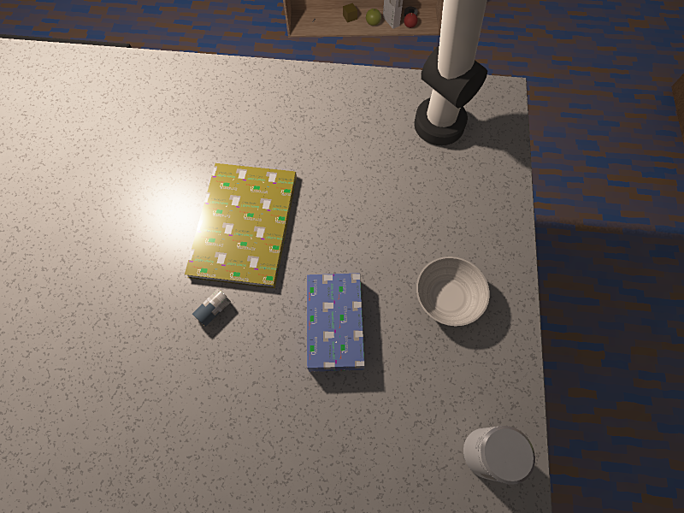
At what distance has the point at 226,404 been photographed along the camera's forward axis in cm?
75.4

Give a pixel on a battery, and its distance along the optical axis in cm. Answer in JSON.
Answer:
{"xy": [211, 307], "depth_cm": 78.6}

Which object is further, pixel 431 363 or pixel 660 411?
pixel 660 411

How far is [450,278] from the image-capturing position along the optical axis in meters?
0.830

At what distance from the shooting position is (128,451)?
728 millimetres

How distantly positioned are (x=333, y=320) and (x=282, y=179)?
1.010 feet

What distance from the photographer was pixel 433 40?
2075mm

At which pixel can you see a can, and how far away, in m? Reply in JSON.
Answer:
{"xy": [499, 454], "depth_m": 0.621}

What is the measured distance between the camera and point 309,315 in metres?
0.771

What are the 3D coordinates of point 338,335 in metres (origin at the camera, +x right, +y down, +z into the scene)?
(-0.006, 0.132, 0.757)

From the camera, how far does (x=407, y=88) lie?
1.007 m

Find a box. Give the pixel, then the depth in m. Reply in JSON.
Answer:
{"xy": [334, 322], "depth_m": 0.765}

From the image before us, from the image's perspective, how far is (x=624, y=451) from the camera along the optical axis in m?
1.412

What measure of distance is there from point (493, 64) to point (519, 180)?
1.345 m

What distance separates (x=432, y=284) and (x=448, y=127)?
331 millimetres

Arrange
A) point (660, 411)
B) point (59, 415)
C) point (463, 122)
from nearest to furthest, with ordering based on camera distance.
point (59, 415) → point (463, 122) → point (660, 411)

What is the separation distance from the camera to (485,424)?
73.9 centimetres

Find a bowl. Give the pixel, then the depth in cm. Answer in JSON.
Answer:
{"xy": [452, 291], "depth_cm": 82.2}

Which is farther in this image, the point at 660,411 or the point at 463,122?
the point at 660,411

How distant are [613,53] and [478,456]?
6.903 ft

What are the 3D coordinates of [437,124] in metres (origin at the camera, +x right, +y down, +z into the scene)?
(0.193, -0.268, 0.919)
